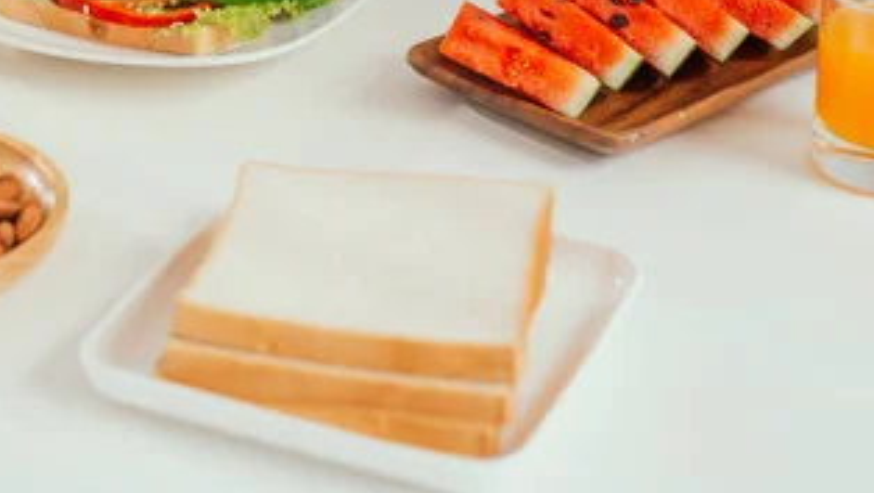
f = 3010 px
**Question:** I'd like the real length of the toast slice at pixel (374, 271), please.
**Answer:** 12.1 centimeters

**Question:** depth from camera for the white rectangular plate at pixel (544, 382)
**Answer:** 103.2 centimeters

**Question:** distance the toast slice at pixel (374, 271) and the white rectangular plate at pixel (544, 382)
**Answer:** 6.9 centimeters

